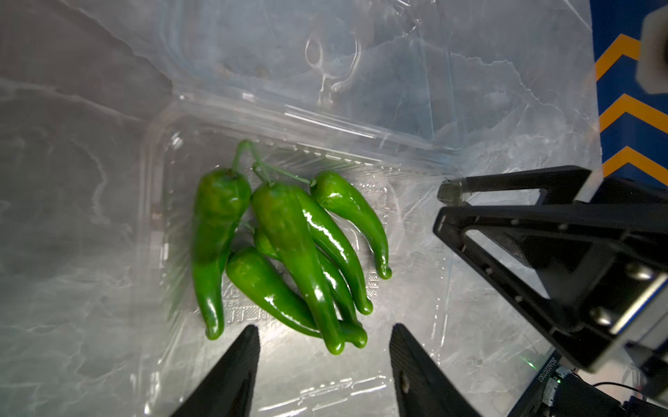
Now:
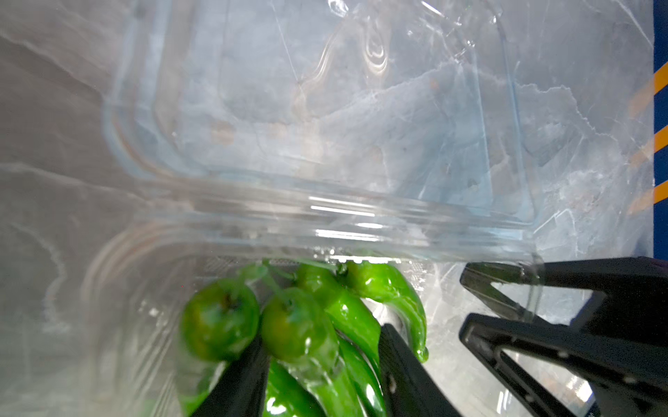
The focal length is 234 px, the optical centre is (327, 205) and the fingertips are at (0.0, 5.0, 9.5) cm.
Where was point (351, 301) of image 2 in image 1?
[318, 210]
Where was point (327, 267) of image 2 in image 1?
[302, 180]
